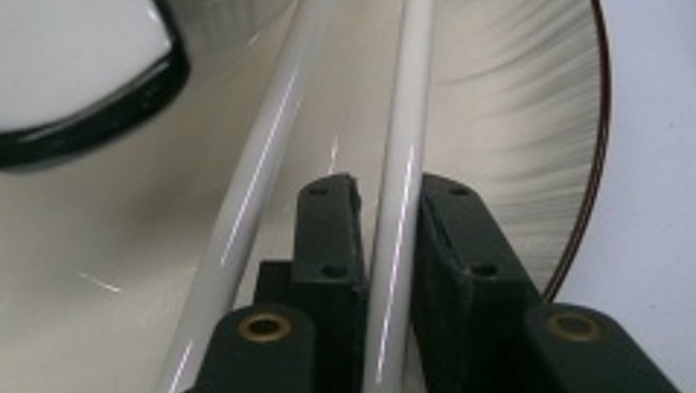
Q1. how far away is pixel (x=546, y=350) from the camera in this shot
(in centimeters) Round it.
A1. 7

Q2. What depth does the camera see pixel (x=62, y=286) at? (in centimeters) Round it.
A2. 12

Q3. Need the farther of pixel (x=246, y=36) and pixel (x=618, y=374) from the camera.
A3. pixel (x=246, y=36)

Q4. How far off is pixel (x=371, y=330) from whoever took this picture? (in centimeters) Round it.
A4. 8

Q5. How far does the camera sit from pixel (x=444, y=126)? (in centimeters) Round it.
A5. 13

